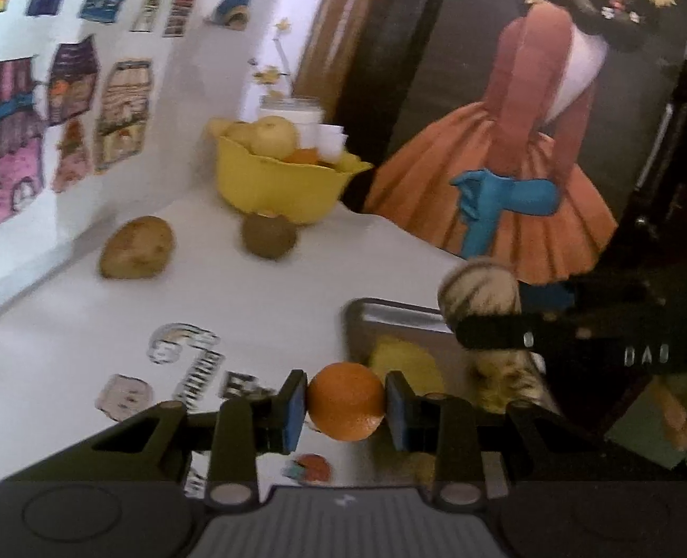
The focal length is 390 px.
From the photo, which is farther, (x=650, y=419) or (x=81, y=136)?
(x=650, y=419)

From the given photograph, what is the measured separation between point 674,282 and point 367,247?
39.3 cm

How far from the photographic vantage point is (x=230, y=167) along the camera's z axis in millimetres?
439

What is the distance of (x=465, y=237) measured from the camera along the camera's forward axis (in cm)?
85.2

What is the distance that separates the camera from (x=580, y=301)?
0.208m

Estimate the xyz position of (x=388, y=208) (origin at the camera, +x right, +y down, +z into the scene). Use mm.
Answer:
(99, -155, 848)

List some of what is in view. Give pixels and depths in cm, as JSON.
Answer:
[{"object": "yellow fruit", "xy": [404, 360], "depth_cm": 26.5}, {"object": "yellow bowl", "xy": [283, 184], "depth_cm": 43.1}, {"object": "melon", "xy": [480, 291], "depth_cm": 19.1}, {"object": "table", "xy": [51, 341], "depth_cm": 21.8}, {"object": "brownish mango", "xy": [137, 255], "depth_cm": 29.3}, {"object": "metal tray", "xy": [394, 312], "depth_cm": 38.7}]

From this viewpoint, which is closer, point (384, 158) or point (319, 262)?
point (319, 262)

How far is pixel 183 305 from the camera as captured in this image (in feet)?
1.014

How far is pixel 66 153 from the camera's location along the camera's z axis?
0.233 meters

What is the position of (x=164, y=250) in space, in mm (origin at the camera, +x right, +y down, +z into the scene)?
(-153, -25, 309)

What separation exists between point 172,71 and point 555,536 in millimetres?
436

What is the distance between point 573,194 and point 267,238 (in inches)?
28.41

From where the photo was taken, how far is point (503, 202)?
0.801m

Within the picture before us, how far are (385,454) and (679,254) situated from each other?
0.875 m

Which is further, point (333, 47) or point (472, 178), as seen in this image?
point (472, 178)

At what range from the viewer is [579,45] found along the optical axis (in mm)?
608

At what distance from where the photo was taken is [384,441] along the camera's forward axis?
257 mm
